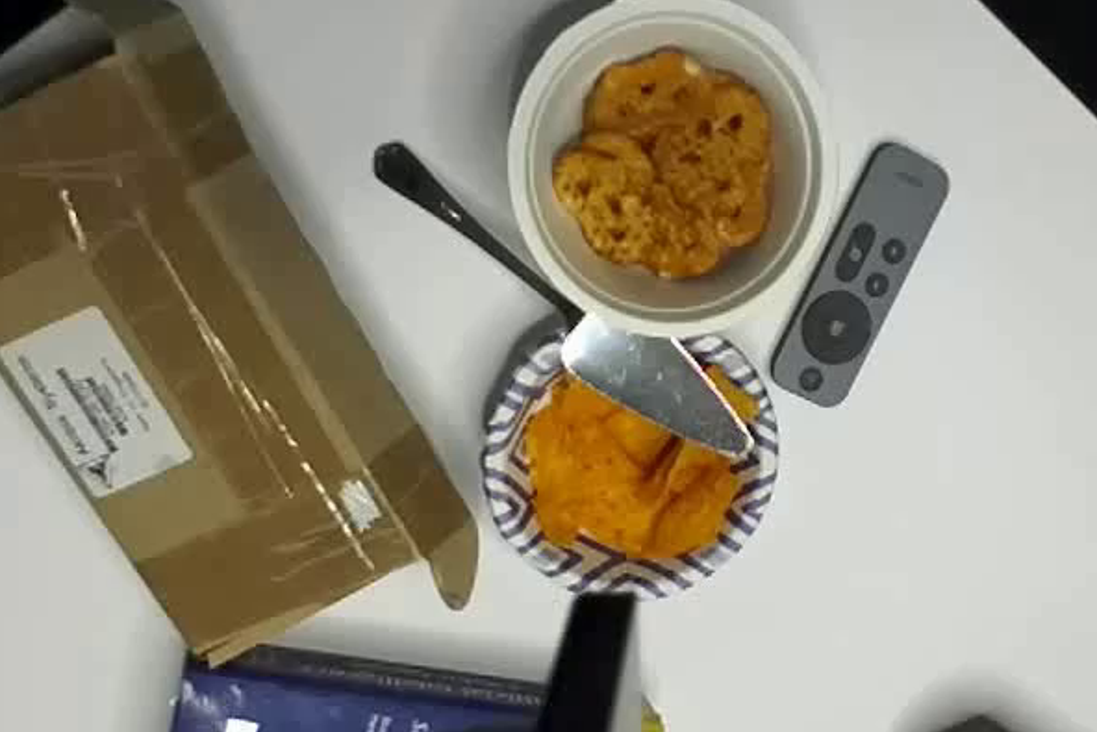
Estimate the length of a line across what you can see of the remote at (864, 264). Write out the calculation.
Real span ≈ 13.9 cm
Edges: (798, 395), (920, 155)
Apparent span = √((920 - 798)² + (395 - 155)²) = 269 px
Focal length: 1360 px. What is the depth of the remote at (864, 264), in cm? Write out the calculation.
Distance = focal length × real span / apparent span = 1360 × 13.9 / 269 = 70.3 cm
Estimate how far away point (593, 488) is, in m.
0.705
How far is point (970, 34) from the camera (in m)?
0.697
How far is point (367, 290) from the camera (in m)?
0.658
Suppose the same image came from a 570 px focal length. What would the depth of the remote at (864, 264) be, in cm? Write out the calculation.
Distance = focal length × real span / apparent span = 570 × 13.9 / 269 = 29.5 cm
